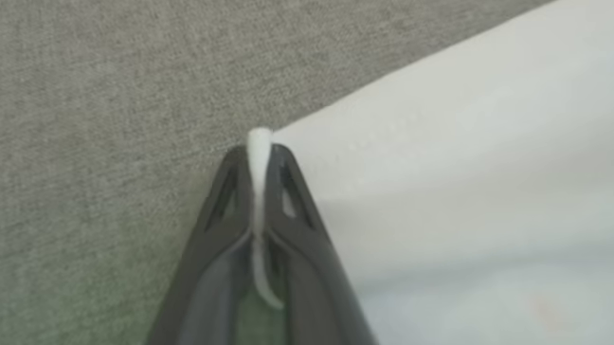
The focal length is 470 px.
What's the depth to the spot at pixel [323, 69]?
Around 10.2cm.

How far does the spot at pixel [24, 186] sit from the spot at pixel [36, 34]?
Approximately 3.9cm.

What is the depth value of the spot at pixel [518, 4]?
It's roughly 11.5cm from the lens.

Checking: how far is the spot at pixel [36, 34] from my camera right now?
Somewhere near 9.9cm.

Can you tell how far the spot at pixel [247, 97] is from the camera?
Around 9.7cm.

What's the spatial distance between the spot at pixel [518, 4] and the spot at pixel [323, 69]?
Somewhere around 5.3cm.

